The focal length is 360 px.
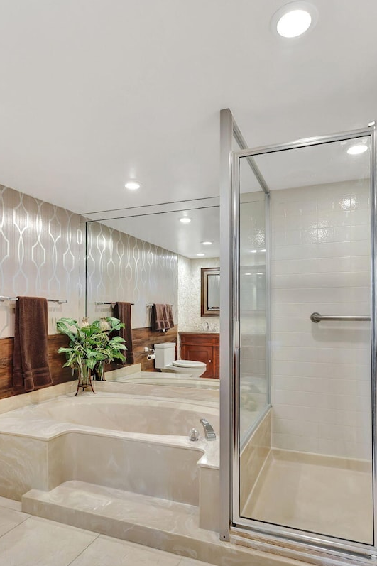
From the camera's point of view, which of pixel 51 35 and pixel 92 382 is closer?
pixel 51 35

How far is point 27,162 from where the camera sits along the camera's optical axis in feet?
8.08

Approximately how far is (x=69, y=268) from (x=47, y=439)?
1737 mm

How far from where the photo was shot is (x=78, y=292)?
3.66 metres

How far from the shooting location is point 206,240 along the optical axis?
3.10 meters

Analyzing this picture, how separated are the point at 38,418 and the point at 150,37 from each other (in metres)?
2.50

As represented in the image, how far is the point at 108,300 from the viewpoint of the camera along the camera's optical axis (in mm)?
3585

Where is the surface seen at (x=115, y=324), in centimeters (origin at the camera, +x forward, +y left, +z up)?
(352, 71, -40)

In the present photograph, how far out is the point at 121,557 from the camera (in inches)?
71.5

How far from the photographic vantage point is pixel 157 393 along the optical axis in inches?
129

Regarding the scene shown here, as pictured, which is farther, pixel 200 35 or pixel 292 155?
pixel 292 155

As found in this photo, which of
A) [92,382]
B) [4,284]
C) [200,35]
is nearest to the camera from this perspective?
[200,35]

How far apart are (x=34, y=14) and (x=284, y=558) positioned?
244cm

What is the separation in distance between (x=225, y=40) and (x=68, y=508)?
8.17 ft

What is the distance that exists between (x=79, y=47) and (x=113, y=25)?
0.60 ft

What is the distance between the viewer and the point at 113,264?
142 inches

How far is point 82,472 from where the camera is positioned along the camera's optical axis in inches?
94.3

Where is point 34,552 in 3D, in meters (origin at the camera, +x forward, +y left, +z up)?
(1.86, 0.79, -1.39)

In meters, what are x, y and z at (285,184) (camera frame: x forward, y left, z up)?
(2.13, -0.57, 0.58)

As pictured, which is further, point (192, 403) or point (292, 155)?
point (192, 403)

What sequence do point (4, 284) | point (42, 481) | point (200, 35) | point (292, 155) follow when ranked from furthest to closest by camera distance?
point (4, 284) → point (42, 481) → point (292, 155) → point (200, 35)

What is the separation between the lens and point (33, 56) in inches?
57.4

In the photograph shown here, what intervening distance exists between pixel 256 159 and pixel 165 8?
0.89 m
